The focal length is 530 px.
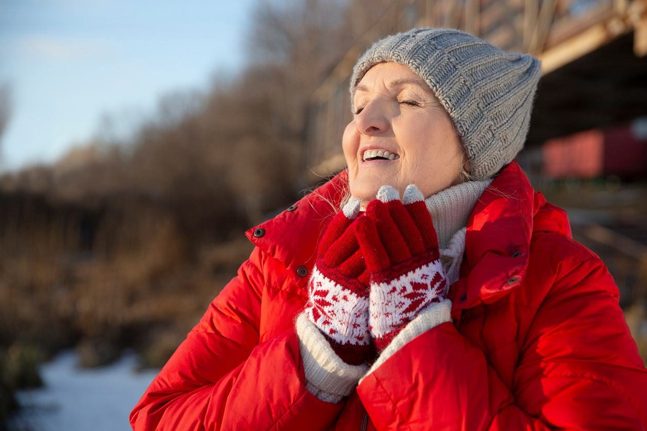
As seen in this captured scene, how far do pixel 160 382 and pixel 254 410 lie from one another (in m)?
0.41

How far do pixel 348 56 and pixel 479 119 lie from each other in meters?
10.3

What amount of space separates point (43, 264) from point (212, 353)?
327 inches

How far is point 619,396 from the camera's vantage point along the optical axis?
1199 mm

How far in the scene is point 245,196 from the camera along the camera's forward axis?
58.8ft

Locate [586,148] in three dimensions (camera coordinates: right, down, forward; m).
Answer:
(12.79, -3.24, 25.58)

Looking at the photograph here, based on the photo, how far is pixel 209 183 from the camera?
18.2 metres

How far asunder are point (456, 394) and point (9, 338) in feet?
24.9

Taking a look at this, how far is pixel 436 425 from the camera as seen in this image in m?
1.22

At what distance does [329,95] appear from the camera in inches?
530

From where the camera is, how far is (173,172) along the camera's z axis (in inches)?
760

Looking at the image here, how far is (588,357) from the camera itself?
49.1 inches

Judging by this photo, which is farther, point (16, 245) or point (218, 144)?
point (218, 144)

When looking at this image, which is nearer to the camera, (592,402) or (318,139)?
(592,402)

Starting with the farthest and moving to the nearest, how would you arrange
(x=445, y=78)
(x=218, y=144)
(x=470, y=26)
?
1. (x=218, y=144)
2. (x=470, y=26)
3. (x=445, y=78)

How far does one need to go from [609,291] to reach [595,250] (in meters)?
10.4

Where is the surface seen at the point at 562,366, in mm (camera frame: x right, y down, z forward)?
(568, 359, 1248)

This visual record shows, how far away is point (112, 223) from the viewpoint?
1115cm

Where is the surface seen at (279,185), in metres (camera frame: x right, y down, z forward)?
(-1.61, -1.11, 19.16)

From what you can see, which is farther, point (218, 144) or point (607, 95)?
point (218, 144)

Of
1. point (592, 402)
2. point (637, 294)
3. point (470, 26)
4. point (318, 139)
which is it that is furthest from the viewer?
point (318, 139)

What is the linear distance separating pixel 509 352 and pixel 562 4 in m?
4.31

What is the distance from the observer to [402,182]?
163 centimetres
